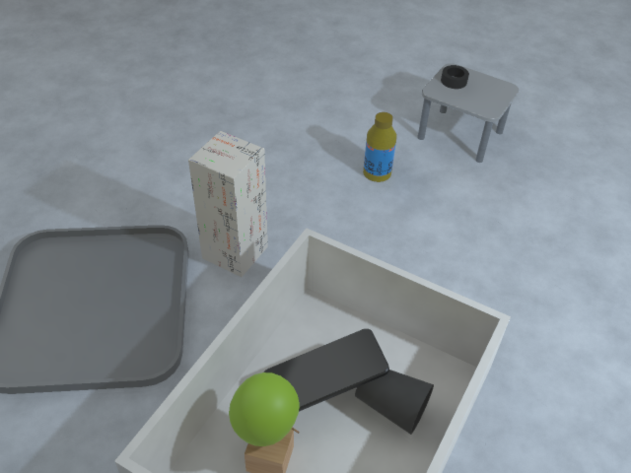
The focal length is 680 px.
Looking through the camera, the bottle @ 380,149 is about 115.5 cm away.
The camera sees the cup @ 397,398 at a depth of 84.4 cm.
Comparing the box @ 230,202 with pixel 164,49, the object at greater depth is pixel 164,49.
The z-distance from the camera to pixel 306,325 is 98.9 cm.
